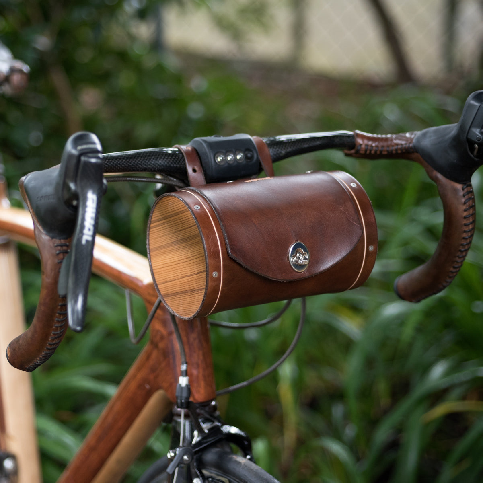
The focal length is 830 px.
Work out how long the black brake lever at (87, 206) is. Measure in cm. about 14.6 centimetres
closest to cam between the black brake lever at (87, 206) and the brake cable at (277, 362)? the black brake lever
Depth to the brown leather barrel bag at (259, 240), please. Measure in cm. about 70.9 centimetres
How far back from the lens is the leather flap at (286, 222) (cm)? about 72.3 centimetres
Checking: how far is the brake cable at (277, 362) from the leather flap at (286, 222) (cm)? about 19.8 centimetres
